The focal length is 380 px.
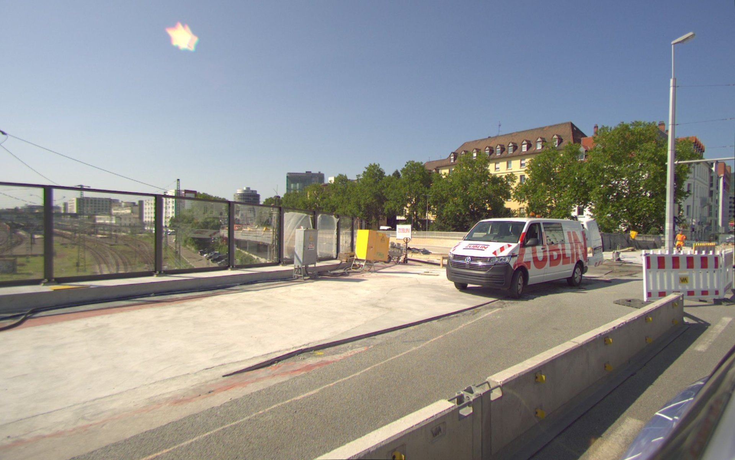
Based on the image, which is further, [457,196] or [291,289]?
[457,196]

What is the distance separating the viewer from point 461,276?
9636 mm

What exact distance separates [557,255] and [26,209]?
12017mm

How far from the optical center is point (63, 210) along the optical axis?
292 inches

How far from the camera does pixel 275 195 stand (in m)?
23.9

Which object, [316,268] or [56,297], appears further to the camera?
[316,268]

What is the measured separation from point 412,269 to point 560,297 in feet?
23.3

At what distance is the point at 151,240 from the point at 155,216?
575 millimetres

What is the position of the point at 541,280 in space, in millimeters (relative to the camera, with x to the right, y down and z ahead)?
(4641, 1376, 9885)

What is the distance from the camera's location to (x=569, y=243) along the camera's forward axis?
1082 cm

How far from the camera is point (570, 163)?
6138 cm

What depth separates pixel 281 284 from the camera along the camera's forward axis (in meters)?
9.97

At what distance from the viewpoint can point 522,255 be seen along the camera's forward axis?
30.4ft

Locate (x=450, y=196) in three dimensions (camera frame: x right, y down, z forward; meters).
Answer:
(16.71, -5.24, 72.32)

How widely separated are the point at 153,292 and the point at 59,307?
1653 millimetres

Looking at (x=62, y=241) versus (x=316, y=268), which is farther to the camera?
(x=316, y=268)

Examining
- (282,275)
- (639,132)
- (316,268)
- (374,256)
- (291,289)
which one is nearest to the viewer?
(291,289)

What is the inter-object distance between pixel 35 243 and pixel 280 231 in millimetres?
6118

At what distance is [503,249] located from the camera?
9128 millimetres

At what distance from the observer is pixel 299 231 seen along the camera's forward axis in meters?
11.0

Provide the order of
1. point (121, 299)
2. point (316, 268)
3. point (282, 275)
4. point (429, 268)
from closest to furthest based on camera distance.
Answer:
1. point (121, 299)
2. point (282, 275)
3. point (316, 268)
4. point (429, 268)

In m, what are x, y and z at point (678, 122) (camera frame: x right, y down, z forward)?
(17.63, -5.56, 21.22)

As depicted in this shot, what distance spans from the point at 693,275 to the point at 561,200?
4721 cm
